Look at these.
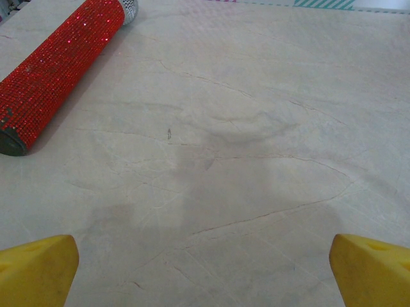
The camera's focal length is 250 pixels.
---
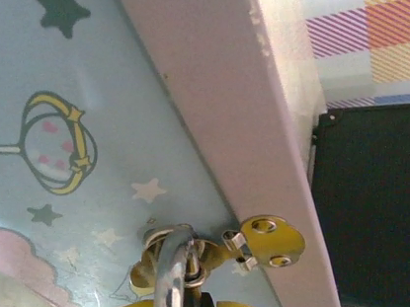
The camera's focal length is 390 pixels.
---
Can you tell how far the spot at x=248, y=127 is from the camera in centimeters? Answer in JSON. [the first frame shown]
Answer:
{"estimate_cm": 20.5}
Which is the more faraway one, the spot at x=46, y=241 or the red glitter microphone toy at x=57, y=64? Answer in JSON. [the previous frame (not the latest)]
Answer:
{"estimate": "red glitter microphone toy at x=57, y=64"}
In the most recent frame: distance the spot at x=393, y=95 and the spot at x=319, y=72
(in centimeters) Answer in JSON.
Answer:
{"estimate_cm": 15.1}
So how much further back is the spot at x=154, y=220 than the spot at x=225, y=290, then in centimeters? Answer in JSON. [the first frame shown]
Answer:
{"estimate_cm": 2.2}
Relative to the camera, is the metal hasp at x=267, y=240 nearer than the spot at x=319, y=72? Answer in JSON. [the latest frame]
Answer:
{"estimate": true}
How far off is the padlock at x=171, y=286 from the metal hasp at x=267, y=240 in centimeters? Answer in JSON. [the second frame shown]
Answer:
{"estimate_cm": 3.0}
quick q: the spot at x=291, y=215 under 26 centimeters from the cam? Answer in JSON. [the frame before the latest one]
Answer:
{"estimate": true}
